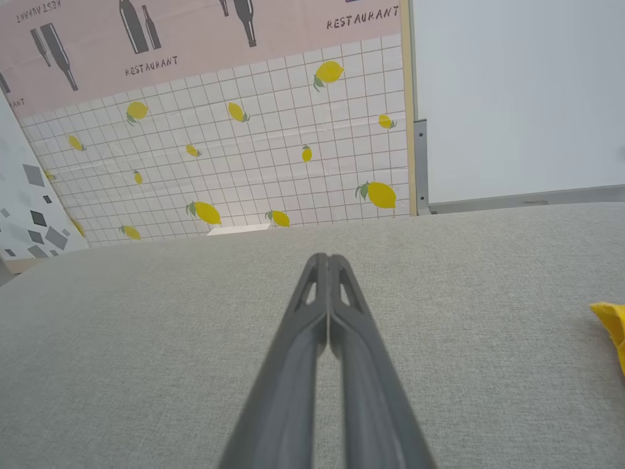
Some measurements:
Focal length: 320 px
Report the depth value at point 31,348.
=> 0.35 metres
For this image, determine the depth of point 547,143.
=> 0.96 metres
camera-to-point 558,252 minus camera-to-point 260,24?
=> -0.48 metres
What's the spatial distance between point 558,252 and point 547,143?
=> 0.85 metres
